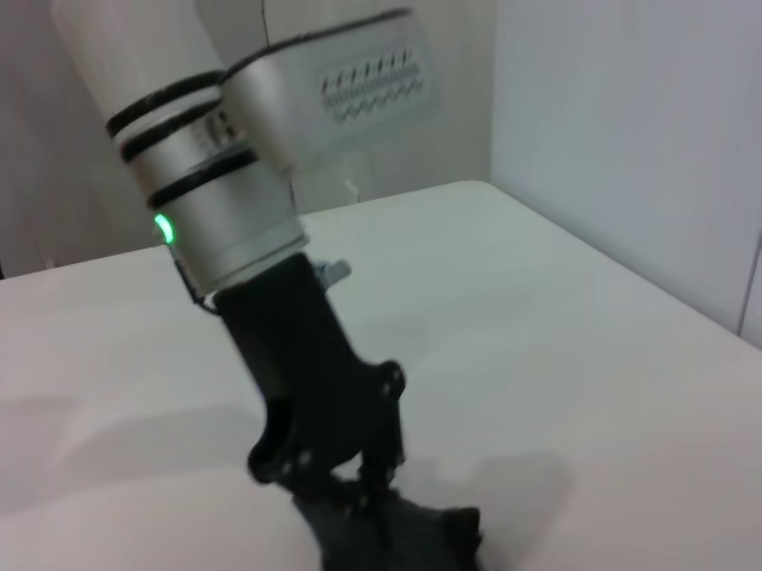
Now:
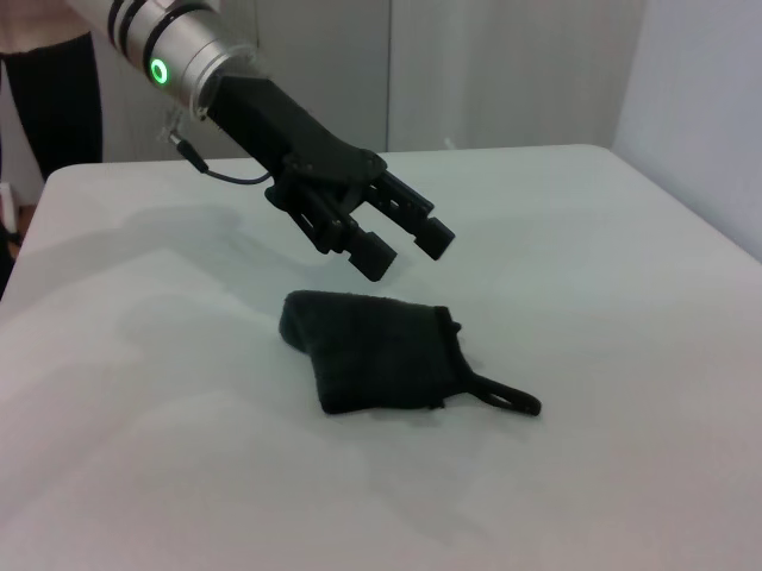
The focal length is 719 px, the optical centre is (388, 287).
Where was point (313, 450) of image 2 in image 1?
[231, 548]
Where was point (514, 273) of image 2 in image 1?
[411, 323]
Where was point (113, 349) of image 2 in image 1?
[20, 481]
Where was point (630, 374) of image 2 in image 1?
[526, 405]
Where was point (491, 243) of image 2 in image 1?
[386, 297]
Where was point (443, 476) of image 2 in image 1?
hidden
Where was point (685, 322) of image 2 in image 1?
[571, 344]
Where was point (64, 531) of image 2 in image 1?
out of view
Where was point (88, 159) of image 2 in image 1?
out of view
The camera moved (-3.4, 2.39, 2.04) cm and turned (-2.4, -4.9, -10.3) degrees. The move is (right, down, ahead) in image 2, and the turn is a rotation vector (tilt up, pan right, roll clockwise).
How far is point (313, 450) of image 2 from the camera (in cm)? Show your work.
Same point in image 1: (231, 548)
Lens distortion: small
Without the rotation = (231, 548) rotated by (2.4, 4.9, 10.3) degrees = (256, 485)
Parallax in x = 256 − 313 = -57 px
Pixels from centre = 256 − 388 = -132 px
Depth = (focal length × move right − pixels from centre × move ahead) ÷ parallax = (719 × (-3.4) − (-132) × 2.04) ÷ (-57) = (-2444.6 − (-269.28)) ÷ (-57) = -2175.32 ÷ (-57) = 38.2 cm
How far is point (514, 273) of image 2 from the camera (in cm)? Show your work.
Same point in image 1: (411, 323)
Lens distortion: small
Without the rotation = (411, 323) rotated by (2.4, 4.9, 10.3) degrees = (468, 302)
Parallax in x = 468 − 514 = -46 px
Pixels from centre = 468 − 388 = 80 px
Depth = (focal length × move right − pixels from centre × move ahead) ÷ parallax = (719 × (-3.4) − 80 × 2.04) ÷ (-46) = (-2444.6 − 163.2) ÷ (-46) = -2607.8 ÷ (-46) = 56.7 cm
